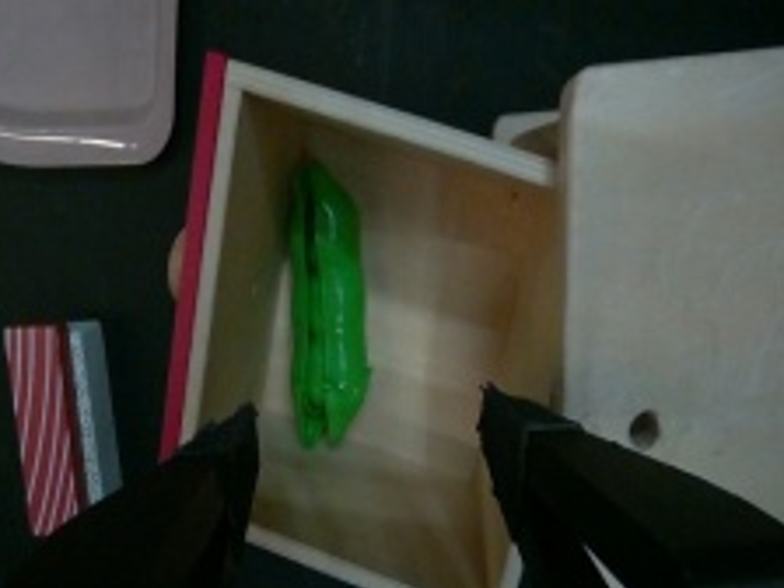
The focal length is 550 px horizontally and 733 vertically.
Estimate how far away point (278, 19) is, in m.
0.240
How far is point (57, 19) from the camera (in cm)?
24.5
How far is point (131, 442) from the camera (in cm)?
27.5
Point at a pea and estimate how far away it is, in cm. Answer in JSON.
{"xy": [323, 299], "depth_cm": 23.6}
